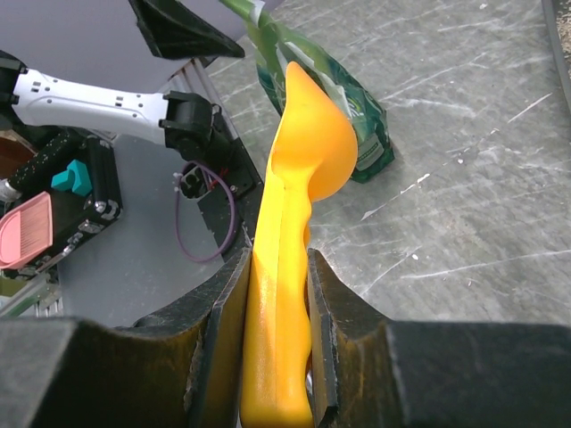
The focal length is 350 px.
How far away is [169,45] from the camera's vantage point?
0.32 metres

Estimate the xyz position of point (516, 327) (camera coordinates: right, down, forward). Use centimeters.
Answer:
(2.1, 1.1, 3.3)

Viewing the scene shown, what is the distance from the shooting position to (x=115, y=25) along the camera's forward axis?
0.67 meters

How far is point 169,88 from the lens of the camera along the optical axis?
31.40 inches

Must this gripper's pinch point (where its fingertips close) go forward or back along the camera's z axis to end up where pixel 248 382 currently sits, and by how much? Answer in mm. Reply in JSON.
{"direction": "back", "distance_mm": 48}

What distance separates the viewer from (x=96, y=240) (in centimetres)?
73.2

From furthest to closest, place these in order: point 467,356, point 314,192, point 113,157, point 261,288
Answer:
1. point 113,157
2. point 314,192
3. point 261,288
4. point 467,356

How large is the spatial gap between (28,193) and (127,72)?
1.152 ft

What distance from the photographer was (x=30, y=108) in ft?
1.56

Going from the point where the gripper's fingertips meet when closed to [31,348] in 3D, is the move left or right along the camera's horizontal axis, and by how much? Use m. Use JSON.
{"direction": "left", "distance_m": 0.019}

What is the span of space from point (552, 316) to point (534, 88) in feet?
0.95

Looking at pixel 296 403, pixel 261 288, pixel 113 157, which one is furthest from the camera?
pixel 113 157

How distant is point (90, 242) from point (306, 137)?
0.72 metres

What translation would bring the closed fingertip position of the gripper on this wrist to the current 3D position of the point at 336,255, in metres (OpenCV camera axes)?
(0.068, 0.043, 0.349)

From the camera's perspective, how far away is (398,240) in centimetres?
46.8

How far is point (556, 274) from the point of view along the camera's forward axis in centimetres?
38.1

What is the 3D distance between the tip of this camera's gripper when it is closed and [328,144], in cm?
6.4

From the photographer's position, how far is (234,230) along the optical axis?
581mm

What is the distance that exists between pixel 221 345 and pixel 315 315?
0.084 feet

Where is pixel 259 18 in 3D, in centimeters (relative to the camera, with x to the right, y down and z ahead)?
(-3.1, -18.0, 32.4)

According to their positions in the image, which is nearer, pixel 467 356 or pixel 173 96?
pixel 467 356

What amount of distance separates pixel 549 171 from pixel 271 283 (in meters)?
0.44

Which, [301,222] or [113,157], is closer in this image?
[301,222]

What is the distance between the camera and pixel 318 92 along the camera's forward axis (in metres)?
0.19

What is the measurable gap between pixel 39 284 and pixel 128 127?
0.46 meters

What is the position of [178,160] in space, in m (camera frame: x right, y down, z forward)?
(-0.227, -0.105, 0.701)

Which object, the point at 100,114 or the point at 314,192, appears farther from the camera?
the point at 100,114
